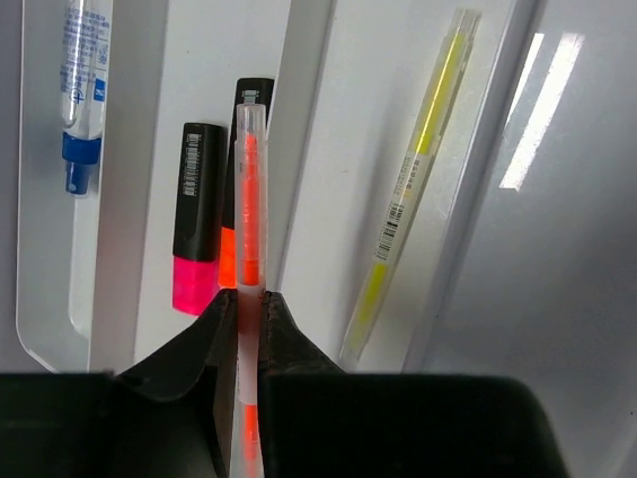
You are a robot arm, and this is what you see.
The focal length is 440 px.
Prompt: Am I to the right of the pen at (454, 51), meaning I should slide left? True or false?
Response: False

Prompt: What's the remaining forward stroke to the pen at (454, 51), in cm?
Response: Roughly 8.4 cm

